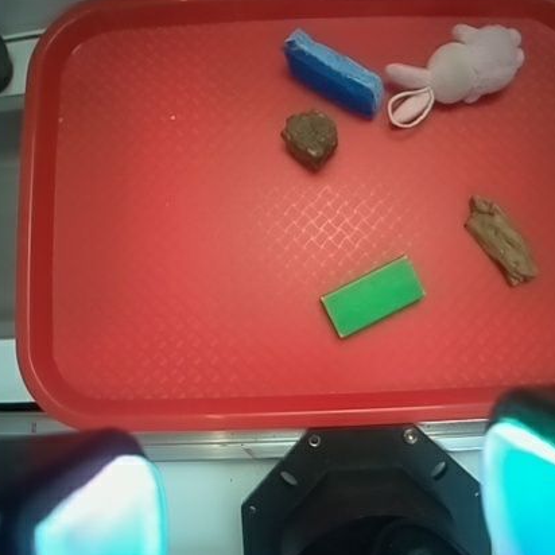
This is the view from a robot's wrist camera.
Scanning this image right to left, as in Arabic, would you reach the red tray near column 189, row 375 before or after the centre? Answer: after
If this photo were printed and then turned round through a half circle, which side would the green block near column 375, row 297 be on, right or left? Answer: left
